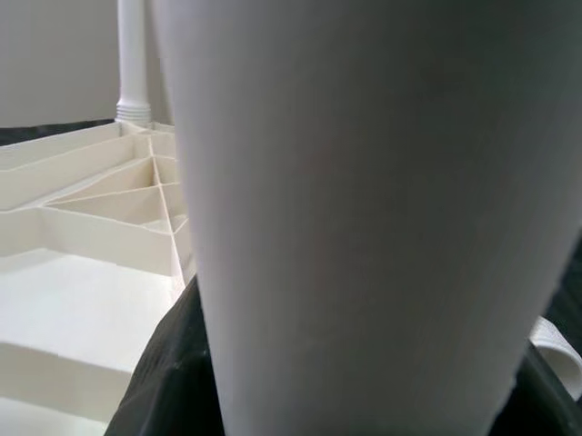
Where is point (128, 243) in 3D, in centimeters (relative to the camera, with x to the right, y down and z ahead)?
(-11.0, 2.2, 24.8)

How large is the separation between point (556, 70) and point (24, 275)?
0.273 meters

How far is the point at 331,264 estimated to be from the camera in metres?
0.048

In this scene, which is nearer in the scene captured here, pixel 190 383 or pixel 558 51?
pixel 558 51

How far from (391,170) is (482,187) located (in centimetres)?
1.1

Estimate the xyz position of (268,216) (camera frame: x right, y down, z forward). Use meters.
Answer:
(-0.003, 0.001, 0.047)

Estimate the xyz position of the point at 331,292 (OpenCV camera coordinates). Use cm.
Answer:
(0.6, 1.1, 5.0)

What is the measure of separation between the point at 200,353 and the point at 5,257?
24.9cm

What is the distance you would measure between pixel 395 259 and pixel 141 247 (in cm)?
23.1

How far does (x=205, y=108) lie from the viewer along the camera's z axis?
0.150 feet

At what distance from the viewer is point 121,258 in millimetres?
249

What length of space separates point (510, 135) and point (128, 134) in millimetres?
524

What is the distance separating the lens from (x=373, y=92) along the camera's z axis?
0.132 feet

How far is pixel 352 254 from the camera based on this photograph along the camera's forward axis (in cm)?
4.7

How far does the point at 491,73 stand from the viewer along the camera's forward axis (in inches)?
1.55

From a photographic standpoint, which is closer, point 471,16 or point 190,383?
point 471,16

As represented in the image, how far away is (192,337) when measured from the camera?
63 millimetres

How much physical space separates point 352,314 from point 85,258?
251 mm

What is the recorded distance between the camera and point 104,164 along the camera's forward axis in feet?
1.304

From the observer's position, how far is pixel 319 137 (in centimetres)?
4.2
